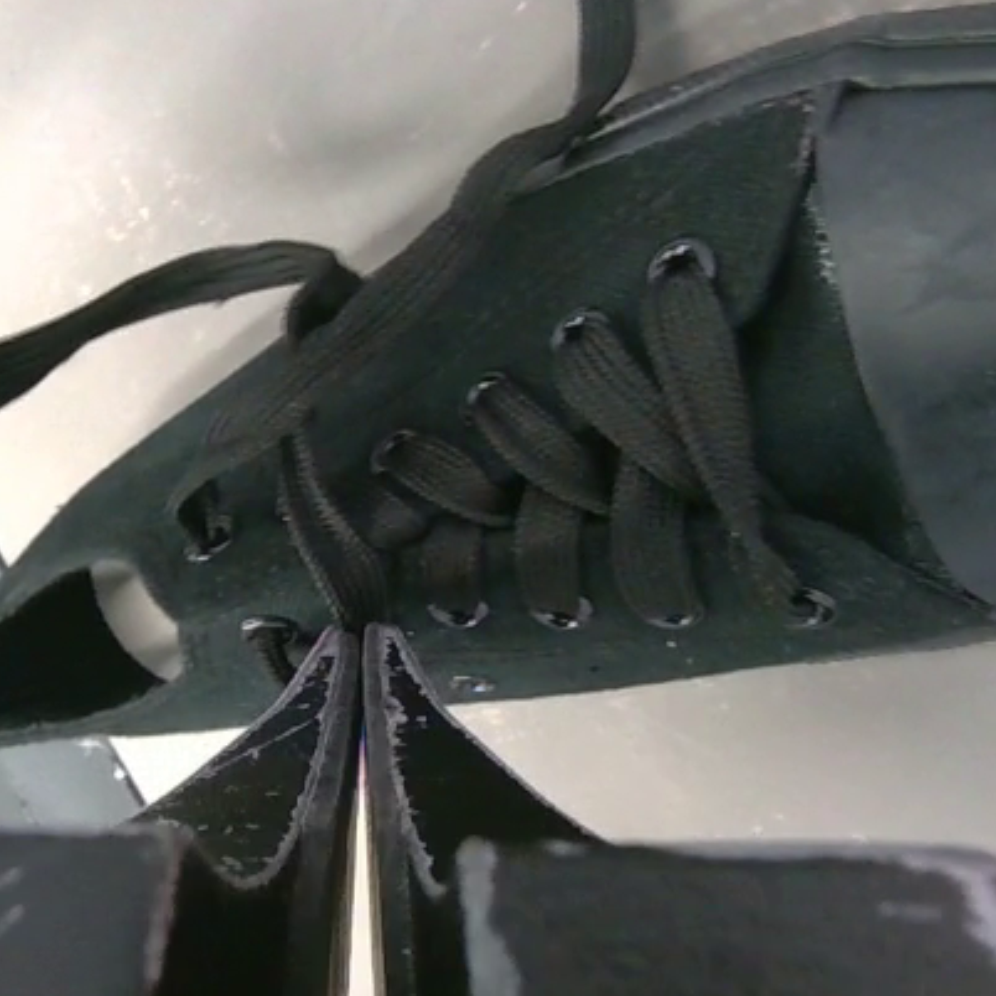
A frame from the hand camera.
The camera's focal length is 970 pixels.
Depth-wise, along the approach, the shoe at pixel (774, 360) lies in front of the fingers by 11 millimetres.
The left/right displacement of the shoe at pixel (774, 360) relative to the tool tip is 52 millimetres to the right.
